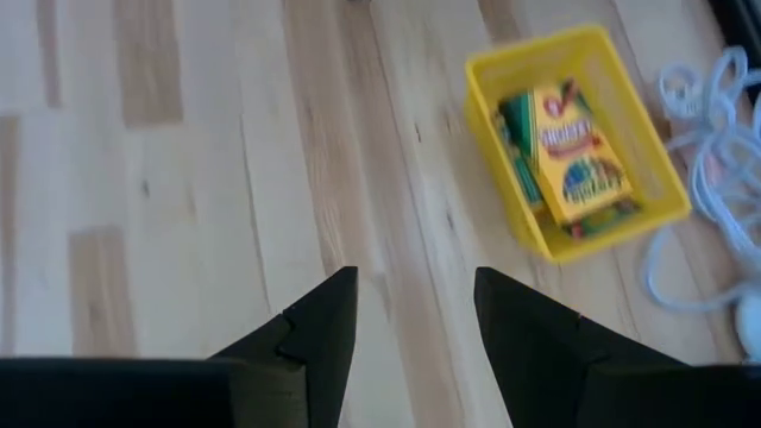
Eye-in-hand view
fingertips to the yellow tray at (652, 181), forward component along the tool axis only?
About 17.4 cm.
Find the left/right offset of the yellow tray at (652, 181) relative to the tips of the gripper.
18.6 cm to the right.
